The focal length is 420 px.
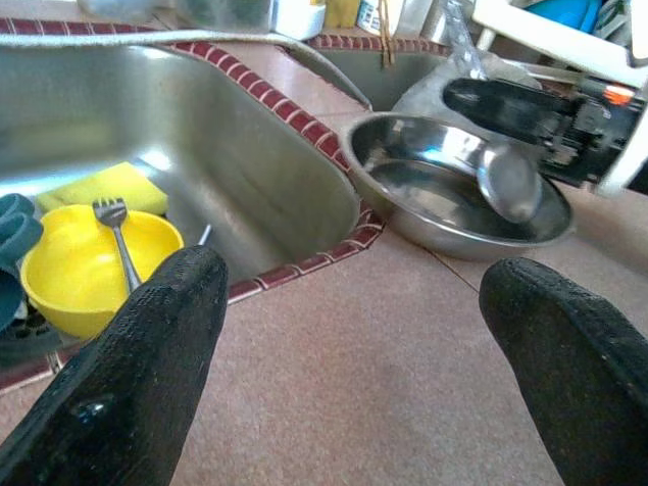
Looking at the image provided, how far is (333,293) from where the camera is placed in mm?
186

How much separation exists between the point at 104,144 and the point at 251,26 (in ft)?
0.636

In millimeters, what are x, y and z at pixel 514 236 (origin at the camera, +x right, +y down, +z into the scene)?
(115, -4, 245)

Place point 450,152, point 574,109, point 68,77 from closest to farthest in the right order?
point 574,109
point 450,152
point 68,77

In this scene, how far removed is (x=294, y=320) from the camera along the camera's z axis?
17.0 cm

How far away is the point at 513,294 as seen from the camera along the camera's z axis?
0.090m

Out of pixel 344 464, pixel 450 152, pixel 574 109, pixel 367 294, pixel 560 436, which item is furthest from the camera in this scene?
pixel 450 152

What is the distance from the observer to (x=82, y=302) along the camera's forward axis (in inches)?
11.55

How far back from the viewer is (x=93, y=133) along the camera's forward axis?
407 mm

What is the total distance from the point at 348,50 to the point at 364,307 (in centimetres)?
47.7

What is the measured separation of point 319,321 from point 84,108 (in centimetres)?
35.1

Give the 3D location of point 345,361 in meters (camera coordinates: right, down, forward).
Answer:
(0.008, 0.046, 0.160)

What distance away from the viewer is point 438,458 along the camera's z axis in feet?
0.456

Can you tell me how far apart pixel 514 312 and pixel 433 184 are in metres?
0.211

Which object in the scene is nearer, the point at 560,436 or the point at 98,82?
the point at 560,436

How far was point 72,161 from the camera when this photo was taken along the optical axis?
410mm

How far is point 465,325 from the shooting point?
0.190 meters

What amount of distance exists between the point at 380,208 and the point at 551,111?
11.2cm

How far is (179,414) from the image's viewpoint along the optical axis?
2.89 inches

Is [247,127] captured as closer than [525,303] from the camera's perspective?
No

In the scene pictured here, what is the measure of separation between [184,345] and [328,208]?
247 millimetres

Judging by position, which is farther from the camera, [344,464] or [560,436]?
[344,464]

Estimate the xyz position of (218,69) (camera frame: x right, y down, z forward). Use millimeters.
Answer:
(-100, -165, 388)
